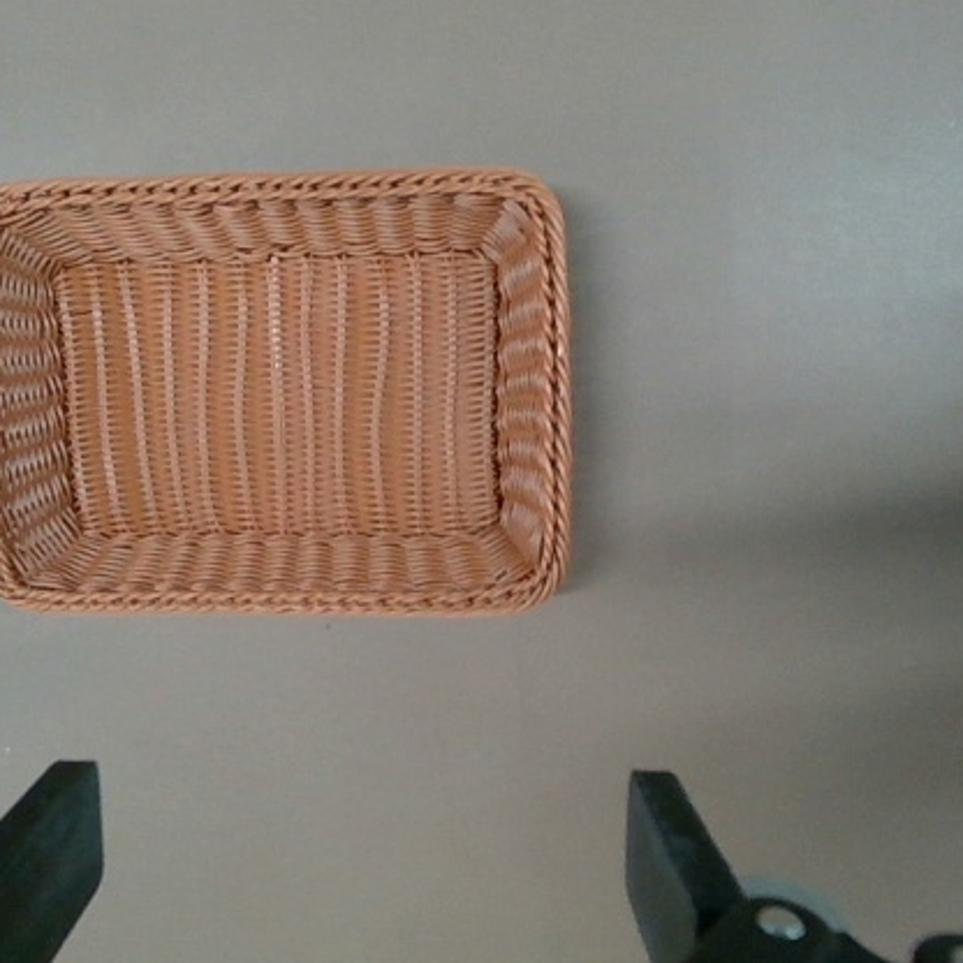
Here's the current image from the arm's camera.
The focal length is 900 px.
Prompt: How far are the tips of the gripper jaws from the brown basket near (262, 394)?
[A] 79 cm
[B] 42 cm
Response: [B] 42 cm

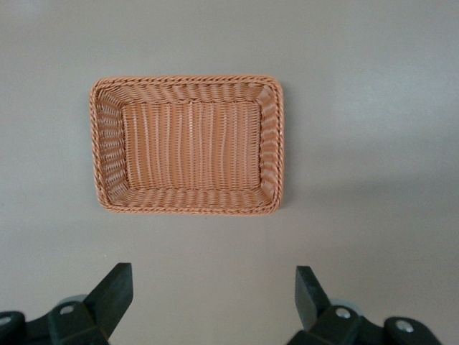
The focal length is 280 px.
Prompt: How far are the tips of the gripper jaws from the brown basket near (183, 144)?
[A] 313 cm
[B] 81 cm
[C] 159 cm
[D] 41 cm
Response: [D] 41 cm

